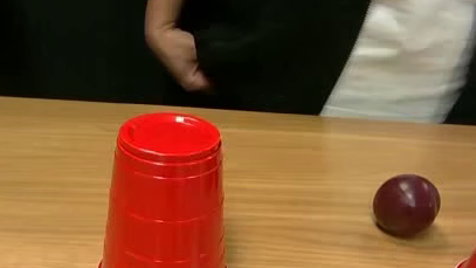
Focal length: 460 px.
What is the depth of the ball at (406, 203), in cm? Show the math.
Actual span ≈ 5.1 cm
Edges: (406, 174), (406, 236)
Apparent span = 236 - 174 = 62 px
Distance = focal length · actual span / apparent span = 460 · 5.1 / 62 = 37.8 cm
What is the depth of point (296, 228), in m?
0.39
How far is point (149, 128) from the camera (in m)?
0.28
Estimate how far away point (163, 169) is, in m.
0.26
